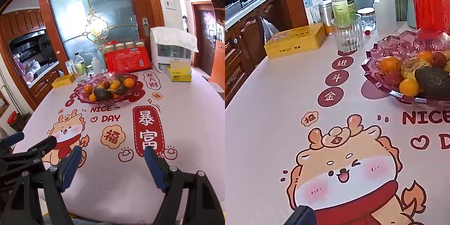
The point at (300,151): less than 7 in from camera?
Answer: no
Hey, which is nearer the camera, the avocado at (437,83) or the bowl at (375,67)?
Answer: the avocado
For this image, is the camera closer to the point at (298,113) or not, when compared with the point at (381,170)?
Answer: no
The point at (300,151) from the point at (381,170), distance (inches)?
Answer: 5.8 in
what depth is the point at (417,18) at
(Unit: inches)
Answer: 22.4 in
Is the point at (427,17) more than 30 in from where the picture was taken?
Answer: no
